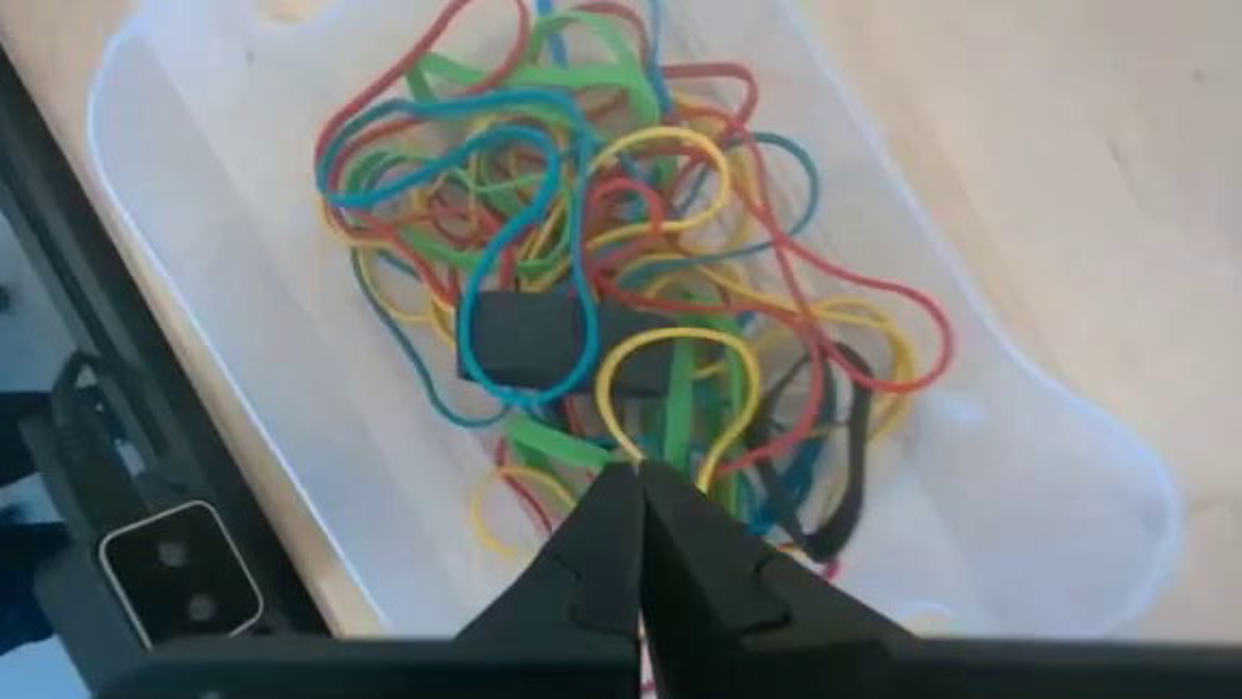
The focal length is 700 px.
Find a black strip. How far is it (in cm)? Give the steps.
Location: (18, 154)
Edge pixels: (73, 334), (141, 296)
Apparent size = sqrt((141 - 73)^2 + (334 - 296)^2) = 78 px
Real size: about 2.5 cm
Depth = focal length * real size / apparent size = 700 * 2.5 / 78 = 22.4 cm
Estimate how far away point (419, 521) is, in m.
0.224
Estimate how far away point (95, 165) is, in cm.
22.9
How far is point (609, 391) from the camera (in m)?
0.167
